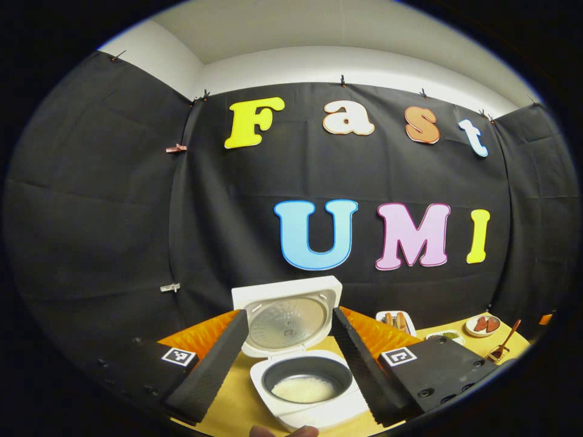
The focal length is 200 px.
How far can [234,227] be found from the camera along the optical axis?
81.3 centimetres

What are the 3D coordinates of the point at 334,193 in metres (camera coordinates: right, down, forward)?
(0.173, -0.113, 0.766)

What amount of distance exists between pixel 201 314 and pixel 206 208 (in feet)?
2.000

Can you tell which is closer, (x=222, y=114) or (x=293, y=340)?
(x=293, y=340)

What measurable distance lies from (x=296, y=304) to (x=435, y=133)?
1.061 meters

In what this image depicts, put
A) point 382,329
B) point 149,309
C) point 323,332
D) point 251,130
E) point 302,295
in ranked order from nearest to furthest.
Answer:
1. point 382,329
2. point 302,295
3. point 323,332
4. point 149,309
5. point 251,130

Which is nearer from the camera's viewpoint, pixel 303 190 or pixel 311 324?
pixel 311 324

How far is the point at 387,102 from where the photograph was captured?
72.9 centimetres

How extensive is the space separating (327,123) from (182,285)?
1104 mm

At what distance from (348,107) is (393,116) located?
0.734ft

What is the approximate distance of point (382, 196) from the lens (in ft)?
2.408

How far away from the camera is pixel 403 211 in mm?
703

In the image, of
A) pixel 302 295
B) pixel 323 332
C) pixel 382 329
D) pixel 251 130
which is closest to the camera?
pixel 382 329

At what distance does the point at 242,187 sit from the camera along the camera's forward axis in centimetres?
81.6

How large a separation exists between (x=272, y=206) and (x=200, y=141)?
1.816ft

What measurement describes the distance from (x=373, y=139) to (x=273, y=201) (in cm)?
54.5

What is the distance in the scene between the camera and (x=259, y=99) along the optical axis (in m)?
0.825

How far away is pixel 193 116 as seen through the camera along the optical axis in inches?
33.71

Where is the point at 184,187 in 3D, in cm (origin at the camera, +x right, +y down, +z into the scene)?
(-52.1, -17.6, 83.6)

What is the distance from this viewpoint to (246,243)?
2.639 feet

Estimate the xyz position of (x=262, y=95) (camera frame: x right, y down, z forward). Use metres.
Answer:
(-0.146, -0.736, 0.824)

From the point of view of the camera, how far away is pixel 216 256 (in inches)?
32.07

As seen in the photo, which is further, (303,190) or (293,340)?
(303,190)
